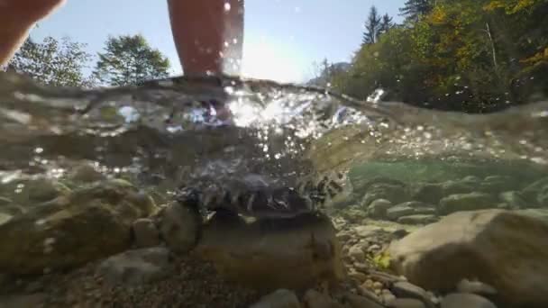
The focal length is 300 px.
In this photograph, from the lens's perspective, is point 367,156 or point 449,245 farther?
point 367,156

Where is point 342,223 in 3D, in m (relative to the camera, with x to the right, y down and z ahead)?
(1.08, 1.11, 4.74)

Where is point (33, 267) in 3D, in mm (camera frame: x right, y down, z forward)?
(-1652, 778, 2053)

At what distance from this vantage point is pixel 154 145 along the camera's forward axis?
75.2 inches

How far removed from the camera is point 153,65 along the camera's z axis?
2417cm

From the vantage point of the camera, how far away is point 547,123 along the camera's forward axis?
213 cm

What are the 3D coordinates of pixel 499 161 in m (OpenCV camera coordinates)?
(3.55, 0.12, 4.70)

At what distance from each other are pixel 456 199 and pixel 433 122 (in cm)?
489

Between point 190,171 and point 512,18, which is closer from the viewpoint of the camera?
point 190,171

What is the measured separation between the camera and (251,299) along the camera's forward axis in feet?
6.00

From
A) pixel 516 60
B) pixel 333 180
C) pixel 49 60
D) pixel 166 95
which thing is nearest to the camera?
pixel 166 95

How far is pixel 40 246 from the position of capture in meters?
2.07

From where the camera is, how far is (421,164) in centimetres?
924

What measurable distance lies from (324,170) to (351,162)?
513 millimetres

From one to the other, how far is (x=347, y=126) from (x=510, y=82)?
43.4 feet

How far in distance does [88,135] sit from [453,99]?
50.7 feet

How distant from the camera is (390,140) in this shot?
97.0 inches

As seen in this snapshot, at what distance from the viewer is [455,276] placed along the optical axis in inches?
81.5

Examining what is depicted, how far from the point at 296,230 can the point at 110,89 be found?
145 cm

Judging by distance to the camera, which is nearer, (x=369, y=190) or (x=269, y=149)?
(x=269, y=149)

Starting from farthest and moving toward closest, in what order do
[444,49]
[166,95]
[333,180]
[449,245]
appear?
[444,49]
[333,180]
[449,245]
[166,95]

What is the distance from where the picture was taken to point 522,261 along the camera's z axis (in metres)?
2.08

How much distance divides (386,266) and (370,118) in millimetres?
1297
